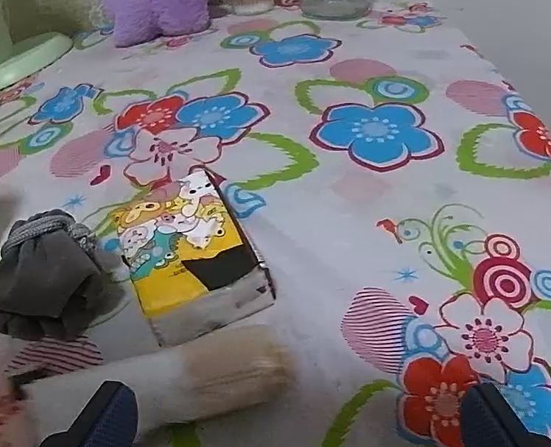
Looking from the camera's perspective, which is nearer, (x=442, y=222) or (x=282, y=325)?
(x=282, y=325)

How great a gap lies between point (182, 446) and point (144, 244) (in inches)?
3.29

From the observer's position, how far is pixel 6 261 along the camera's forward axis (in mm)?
176

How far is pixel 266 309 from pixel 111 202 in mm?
127

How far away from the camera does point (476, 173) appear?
9.38 inches

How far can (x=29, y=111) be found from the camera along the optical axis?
40.0 centimetres

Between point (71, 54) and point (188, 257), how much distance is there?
49.9 cm

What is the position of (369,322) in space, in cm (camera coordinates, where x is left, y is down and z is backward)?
(-3.6, 3.8, -17.1)

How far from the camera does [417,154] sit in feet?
0.842

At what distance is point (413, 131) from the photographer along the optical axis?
27.7cm

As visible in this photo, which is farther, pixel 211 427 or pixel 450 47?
pixel 450 47

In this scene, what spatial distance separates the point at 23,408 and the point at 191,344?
6.8 cm

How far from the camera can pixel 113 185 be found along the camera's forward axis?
267mm

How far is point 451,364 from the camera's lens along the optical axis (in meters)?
0.152

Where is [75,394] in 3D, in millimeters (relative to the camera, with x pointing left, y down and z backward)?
(69, 57, -137)

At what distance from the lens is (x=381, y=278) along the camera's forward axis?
7.40 inches

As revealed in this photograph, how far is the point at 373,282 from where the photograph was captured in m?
0.187

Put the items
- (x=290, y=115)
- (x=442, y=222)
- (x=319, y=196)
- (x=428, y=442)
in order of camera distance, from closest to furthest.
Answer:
(x=428, y=442)
(x=442, y=222)
(x=319, y=196)
(x=290, y=115)

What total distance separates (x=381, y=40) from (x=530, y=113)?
179 millimetres

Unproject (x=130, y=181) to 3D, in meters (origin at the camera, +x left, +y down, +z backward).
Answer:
(0.088, -0.027, -0.268)

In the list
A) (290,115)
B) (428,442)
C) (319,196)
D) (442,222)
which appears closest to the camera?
(428,442)

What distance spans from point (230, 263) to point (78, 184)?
15.6 cm

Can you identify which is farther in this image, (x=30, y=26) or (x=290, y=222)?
(x=30, y=26)
